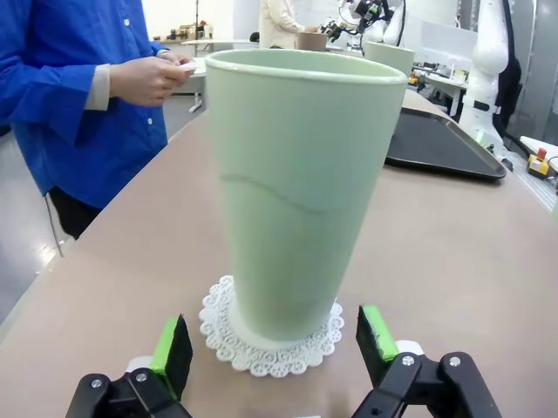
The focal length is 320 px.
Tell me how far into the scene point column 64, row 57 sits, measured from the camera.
about 39.8 centimetres
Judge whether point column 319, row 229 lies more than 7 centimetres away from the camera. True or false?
true
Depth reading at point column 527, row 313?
about 19.7 centimetres
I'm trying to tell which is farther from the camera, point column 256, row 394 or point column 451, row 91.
point column 451, row 91
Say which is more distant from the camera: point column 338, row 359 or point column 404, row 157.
point column 404, row 157
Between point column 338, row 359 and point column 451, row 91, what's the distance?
about 267.9 centimetres
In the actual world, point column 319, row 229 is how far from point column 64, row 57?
about 52.6 centimetres
